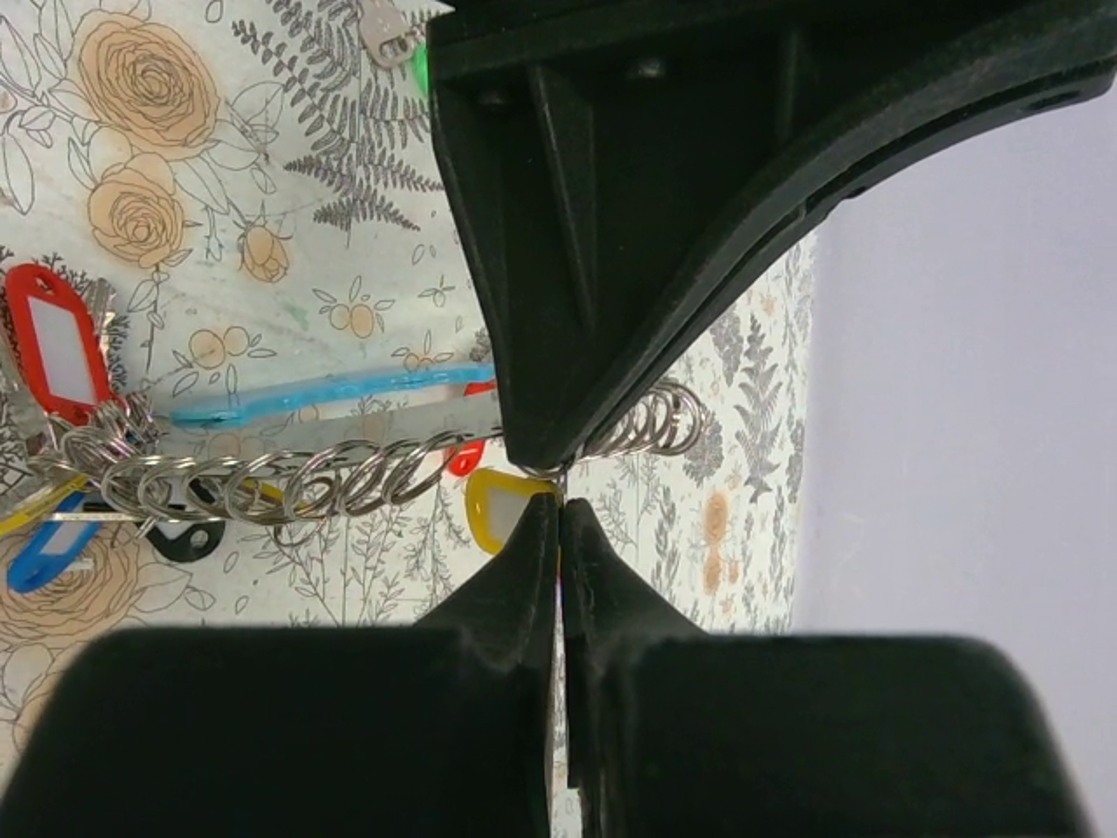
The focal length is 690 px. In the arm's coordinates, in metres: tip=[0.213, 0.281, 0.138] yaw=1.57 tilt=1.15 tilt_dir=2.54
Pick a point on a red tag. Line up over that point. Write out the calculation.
Red tag: pixel (56, 332)
Where the gripper would land: (259, 476)
Gap right in the image ≈ -0.060 m
Gap up in the image ≈ 0.043 m
Image right, in the arm's axes = (cos(yaw), sin(yaw)) = (cos(1.57), sin(1.57)) = (0.001, 1.000)
Image up, in the arm's axes = (-sin(yaw), cos(yaw)) = (-1.000, 0.001)
Move = gap right × image right + gap up × image up = -0.060 × (0.001, 1.000) + 0.043 × (-1.000, 0.001) = (-0.043, -0.060) m
Goal = tip + move = (0.213, 0.281) + (-0.043, -0.060) = (0.170, 0.221) m
Length of the move = √((-0.043)² + (-0.060)²) = 0.074 m
Lined up already (within 0.02 m)? 0.074 ≥ 0.02, so no
